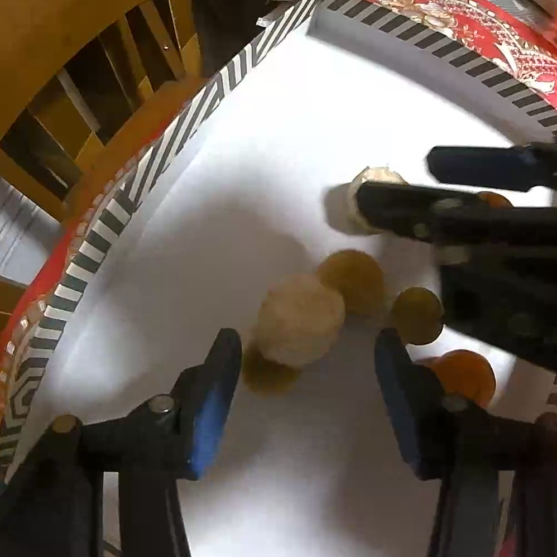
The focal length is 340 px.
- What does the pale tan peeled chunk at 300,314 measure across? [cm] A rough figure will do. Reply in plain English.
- Close to 3cm.
